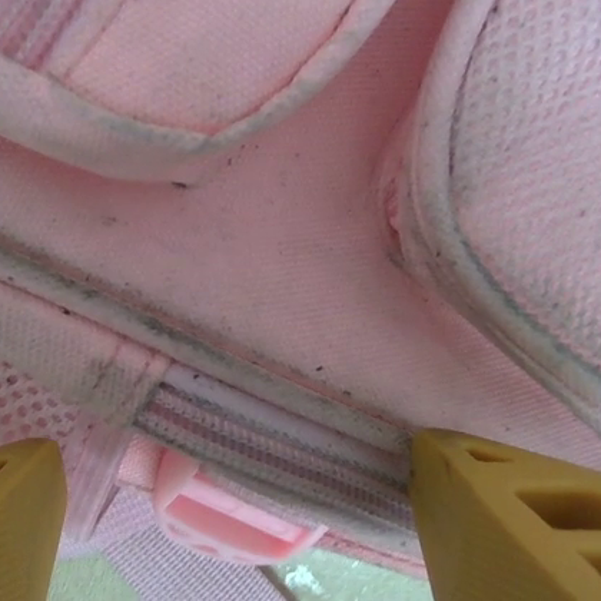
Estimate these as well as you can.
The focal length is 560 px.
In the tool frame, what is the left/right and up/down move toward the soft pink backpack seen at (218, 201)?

Shift 0.4 centimeters left and 3.9 centimeters up.

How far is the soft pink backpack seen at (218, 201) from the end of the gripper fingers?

4.4 centimeters in a straight line.

